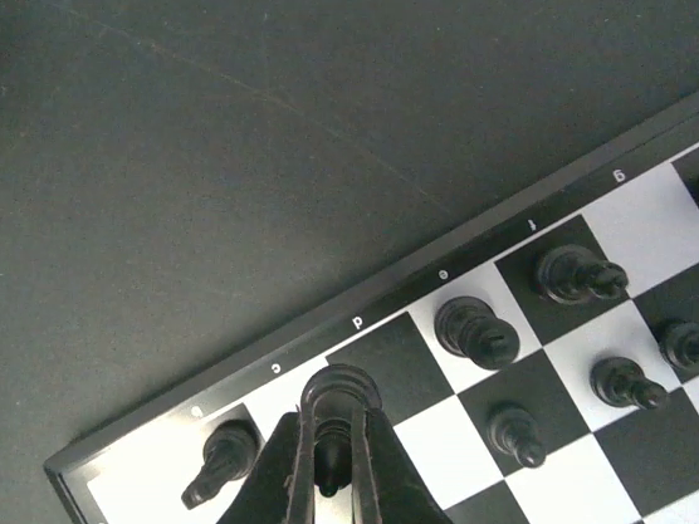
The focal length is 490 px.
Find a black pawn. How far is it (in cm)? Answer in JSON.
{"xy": [619, 382], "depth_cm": 14.6}
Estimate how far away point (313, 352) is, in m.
0.16
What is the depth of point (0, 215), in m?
0.19
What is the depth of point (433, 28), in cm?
17.4
